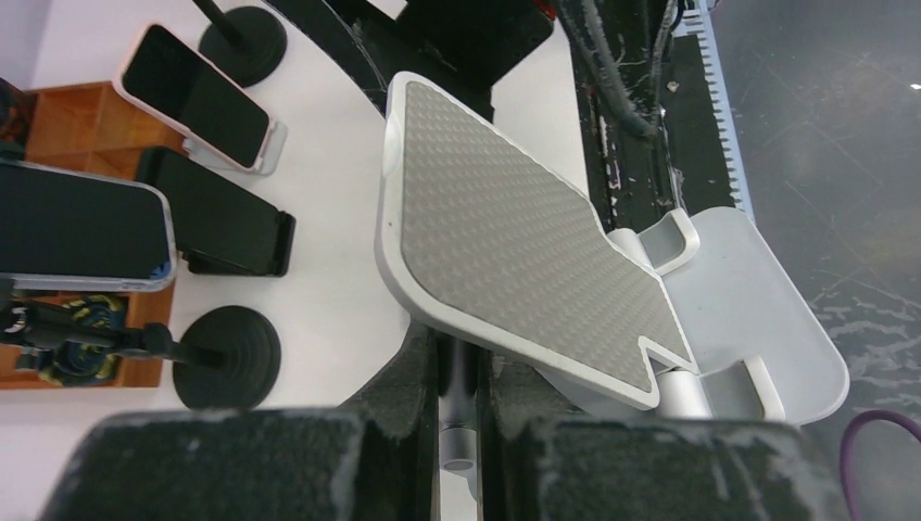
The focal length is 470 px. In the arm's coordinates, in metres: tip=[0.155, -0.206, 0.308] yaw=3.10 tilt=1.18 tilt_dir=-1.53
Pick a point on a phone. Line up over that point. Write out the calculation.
Phone: at (167, 80)
Spot straight below the gripper: (527, 372)
Offset right in the picture ≈ -0.296 m
Offset up in the picture ≈ 0.250 m
Picture right, in the arm's axes = (cos(yaw), sin(yaw)) = (cos(3.10), sin(3.10)) = (-0.999, 0.042)
Picture up, in the arm's axes = (-sin(yaw), cos(yaw)) = (-0.042, -0.999)
Move = offset right × picture right + offset up × picture up = -0.296 × (-0.999, 0.042) + 0.250 × (-0.042, -0.999) = (0.285, -0.262) m
Goal = tip + move = (0.155, -0.206) + (0.285, -0.262) = (0.440, -0.468) m
Length of the move = √(0.285² + (-0.262)²) = 0.387 m
Already lined up (within 0.02 m)? 0.387 ≥ 0.02, so no
